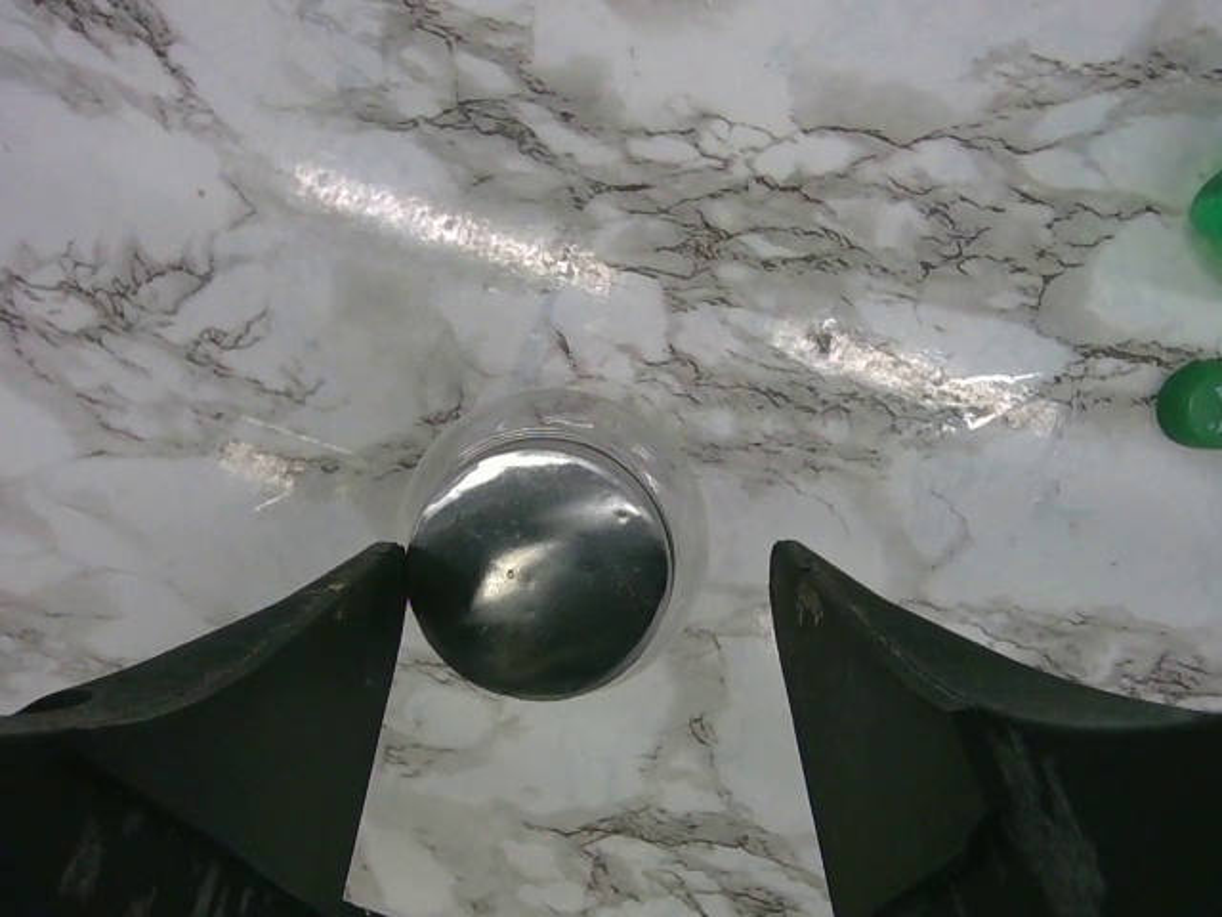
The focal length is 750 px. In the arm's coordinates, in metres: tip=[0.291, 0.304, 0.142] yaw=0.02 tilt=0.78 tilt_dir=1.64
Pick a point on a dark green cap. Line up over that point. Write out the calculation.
Dark green cap: at (1190, 400)
Where the gripper would land: (585, 561)
Gap right in the image ~ 0.193 m
Gap up in the image ~ 0.028 m
Image right, in the arm's axes = (cos(yaw), sin(yaw)) = (cos(0.02), sin(0.02)) = (1.000, 0.020)
Image up, in the arm's axes = (-sin(yaw), cos(yaw)) = (-0.020, 1.000)
Move = gap right * image right + gap up * image up = 0.193 * (1.000, 0.020) + 0.028 * (-0.020, 1.000) = (0.192, 0.032) m
Goal = tip + move = (0.291, 0.304) + (0.192, 0.032) = (0.483, 0.336) m
Distance to move = sqrt(0.192**2 + 0.032**2) = 0.195 m
Already lined up (within 0.02 m)? 0.195 >= 0.02, so no
